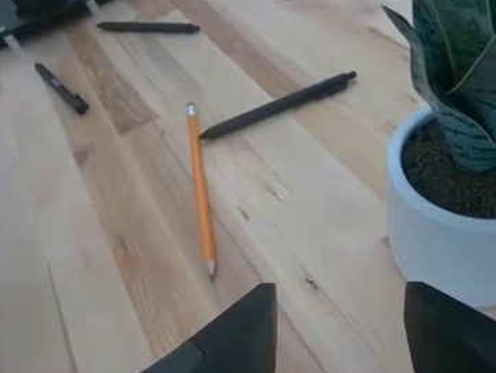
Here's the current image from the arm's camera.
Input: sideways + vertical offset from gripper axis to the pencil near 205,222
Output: 7.8 cm to the left, 5.9 cm down
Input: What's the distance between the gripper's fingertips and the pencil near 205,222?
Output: approximately 22.6 cm
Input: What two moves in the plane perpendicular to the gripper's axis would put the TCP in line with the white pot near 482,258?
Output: 7.6 cm to the right, 3.7 cm down
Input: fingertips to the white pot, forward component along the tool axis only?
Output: approximately 9.9 cm
